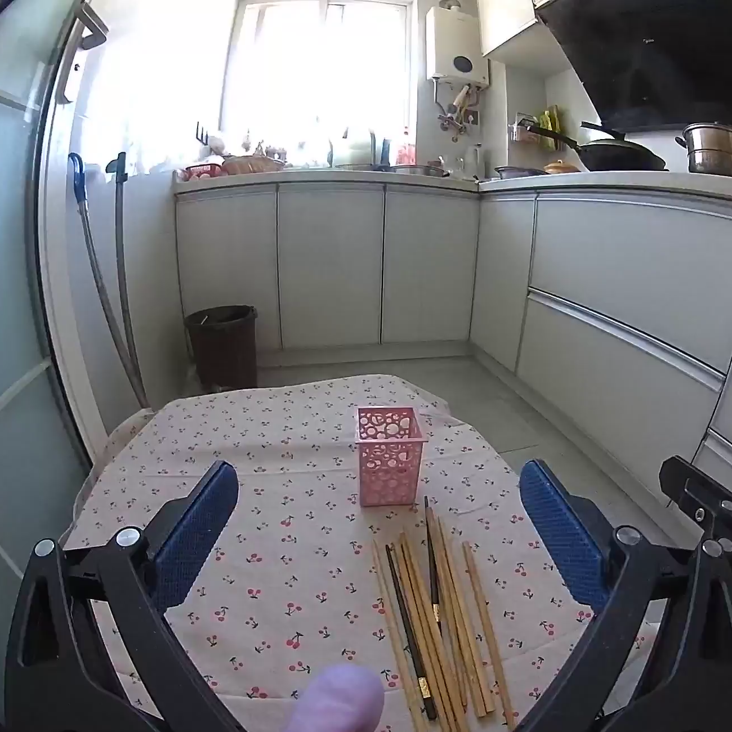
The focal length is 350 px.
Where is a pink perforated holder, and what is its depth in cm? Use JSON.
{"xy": [382, 478], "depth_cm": 37.5}
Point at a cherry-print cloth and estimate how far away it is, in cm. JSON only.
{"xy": [282, 601], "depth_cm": 26.3}
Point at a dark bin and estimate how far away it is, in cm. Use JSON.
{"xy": [223, 334], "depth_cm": 98.3}
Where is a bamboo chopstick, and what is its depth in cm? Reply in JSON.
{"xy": [467, 550], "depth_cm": 32.5}
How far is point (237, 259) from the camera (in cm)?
115.7
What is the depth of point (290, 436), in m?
0.509
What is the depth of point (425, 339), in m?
1.471
